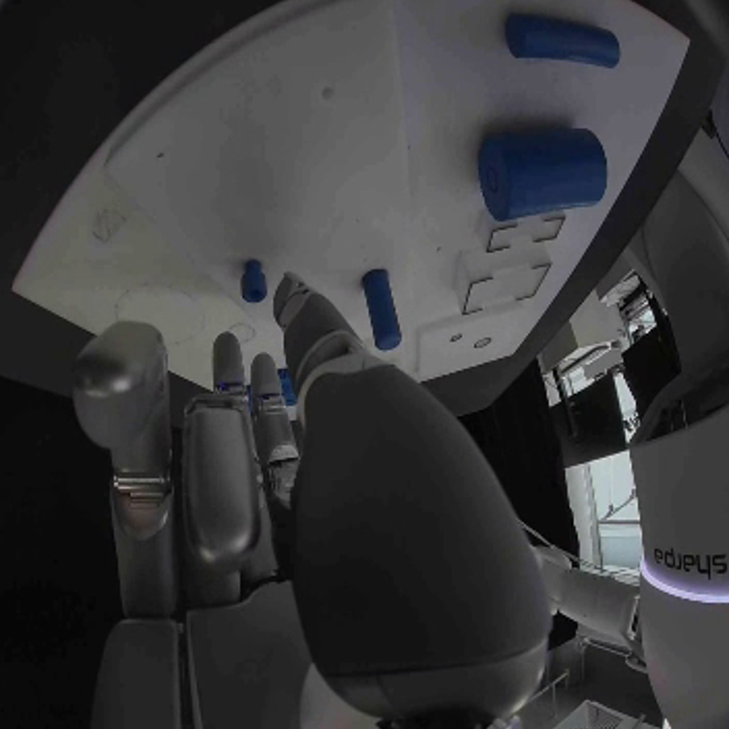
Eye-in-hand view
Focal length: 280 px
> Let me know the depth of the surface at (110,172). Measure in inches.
2.6 in
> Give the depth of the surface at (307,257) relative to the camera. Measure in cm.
14.0 cm
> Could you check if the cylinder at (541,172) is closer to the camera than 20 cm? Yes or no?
yes
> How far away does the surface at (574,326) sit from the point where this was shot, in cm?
132.0 cm
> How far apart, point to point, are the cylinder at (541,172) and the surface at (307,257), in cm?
11.7 cm
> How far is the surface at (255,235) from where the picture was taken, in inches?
4.6 in
